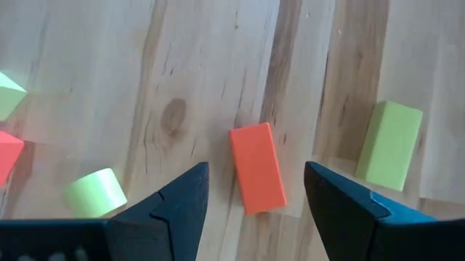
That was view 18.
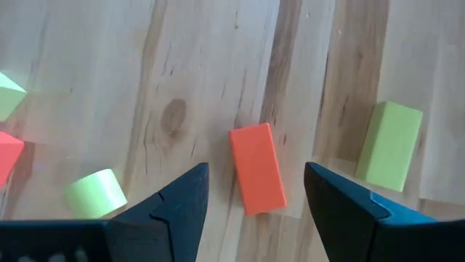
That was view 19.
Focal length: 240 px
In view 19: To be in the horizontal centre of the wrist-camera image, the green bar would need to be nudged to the right.
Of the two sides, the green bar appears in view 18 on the left.
